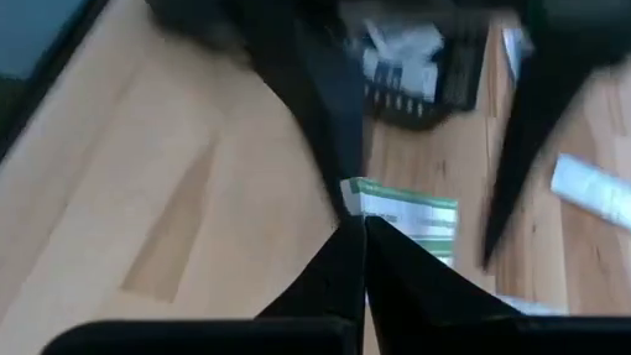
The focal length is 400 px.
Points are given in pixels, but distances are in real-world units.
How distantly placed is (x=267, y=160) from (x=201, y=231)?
6.3 centimetres

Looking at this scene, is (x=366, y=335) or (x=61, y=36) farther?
(x=61, y=36)

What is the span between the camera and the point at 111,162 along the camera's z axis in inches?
10.38

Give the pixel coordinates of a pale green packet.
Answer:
(403, 214)

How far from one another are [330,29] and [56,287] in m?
0.209

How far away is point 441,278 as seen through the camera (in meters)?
0.069

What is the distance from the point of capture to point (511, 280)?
0.241m

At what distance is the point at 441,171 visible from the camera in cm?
27.1

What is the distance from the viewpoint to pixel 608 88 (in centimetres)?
30.9

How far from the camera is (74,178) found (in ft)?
0.846

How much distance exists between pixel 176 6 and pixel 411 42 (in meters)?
0.180

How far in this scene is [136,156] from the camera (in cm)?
26.7

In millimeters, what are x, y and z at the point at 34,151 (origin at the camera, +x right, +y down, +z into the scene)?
(-183, -17, 264)

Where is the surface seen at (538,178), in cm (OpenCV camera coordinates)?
(15.5, 0.1, 27.1)

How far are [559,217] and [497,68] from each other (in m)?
0.127

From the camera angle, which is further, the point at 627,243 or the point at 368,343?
the point at 627,243

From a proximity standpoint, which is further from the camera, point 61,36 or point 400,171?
point 61,36

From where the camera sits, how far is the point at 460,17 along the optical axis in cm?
12.2
